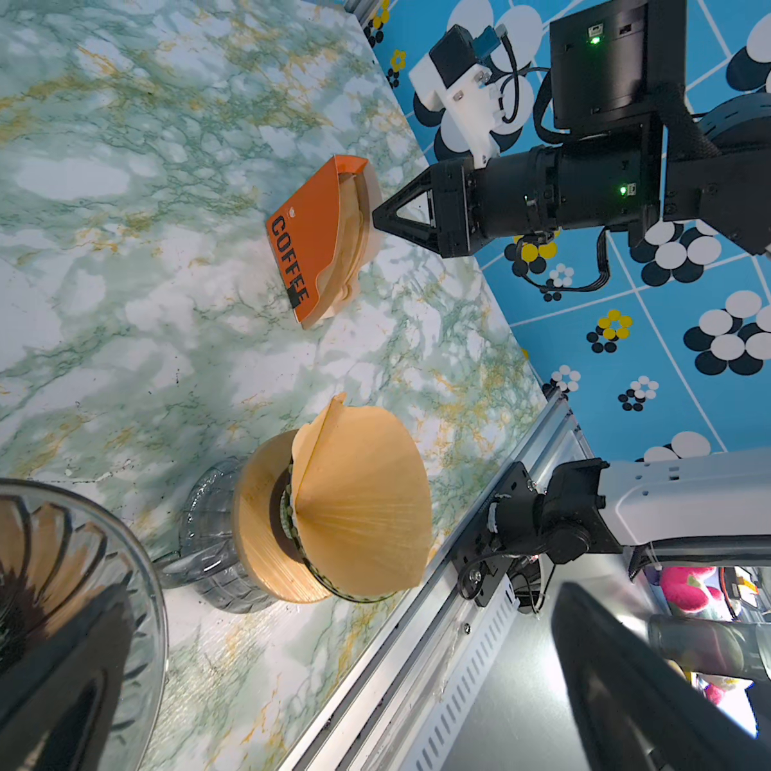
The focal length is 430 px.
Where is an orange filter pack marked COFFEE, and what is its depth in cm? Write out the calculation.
Position in the image: (324, 239)
Edge pixels: (284, 283), (380, 192)
Apparent span = √((380 − 284)² + (283 − 192)²) = 132 px
Real span ≈ 12.9 cm
Distance = focal length × real span ÷ apparent span = 430 × 12.9 ÷ 132 = 42.0 cm
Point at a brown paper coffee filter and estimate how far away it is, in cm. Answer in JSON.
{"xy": [362, 507], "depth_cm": 25.8}
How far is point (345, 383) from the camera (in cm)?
47.5
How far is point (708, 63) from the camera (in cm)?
52.2
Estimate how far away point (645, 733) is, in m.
0.070
